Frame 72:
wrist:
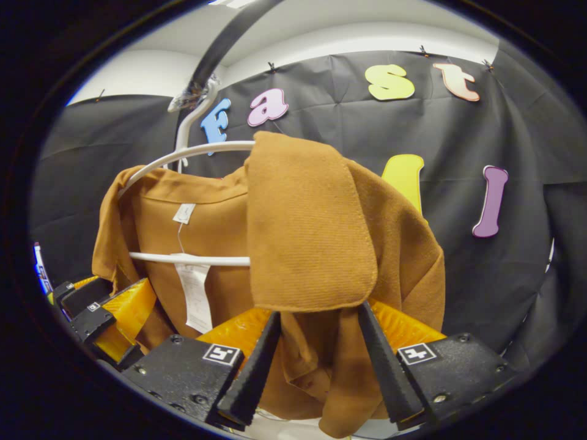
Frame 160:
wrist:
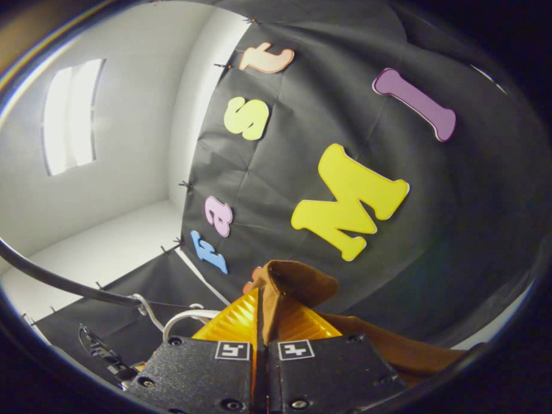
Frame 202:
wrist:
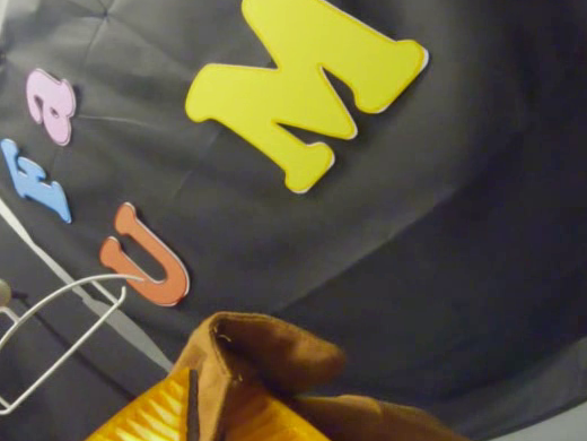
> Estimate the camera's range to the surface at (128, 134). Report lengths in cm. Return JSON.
{"value_cm": 72.1}
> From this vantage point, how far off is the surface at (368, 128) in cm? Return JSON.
{"value_cm": 54.6}
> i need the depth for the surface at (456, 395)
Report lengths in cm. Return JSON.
{"value_cm": 72.1}
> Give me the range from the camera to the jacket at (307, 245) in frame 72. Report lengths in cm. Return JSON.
{"value_cm": 8.1}
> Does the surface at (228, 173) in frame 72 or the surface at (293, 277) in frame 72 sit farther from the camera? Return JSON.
{"value": "surface at (228, 173) in frame 72"}
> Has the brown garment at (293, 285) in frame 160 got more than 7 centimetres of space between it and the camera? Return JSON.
{"value": true}
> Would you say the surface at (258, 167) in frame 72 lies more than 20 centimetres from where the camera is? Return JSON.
{"value": false}
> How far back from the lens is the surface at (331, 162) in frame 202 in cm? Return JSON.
{"value_cm": 59.3}
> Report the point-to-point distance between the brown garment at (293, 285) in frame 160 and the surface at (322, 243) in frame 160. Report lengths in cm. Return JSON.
{"value_cm": 54.2}
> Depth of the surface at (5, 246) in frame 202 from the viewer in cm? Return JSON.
{"value_cm": 97.0}
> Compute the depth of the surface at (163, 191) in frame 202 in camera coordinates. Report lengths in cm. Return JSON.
{"value_cm": 75.5}
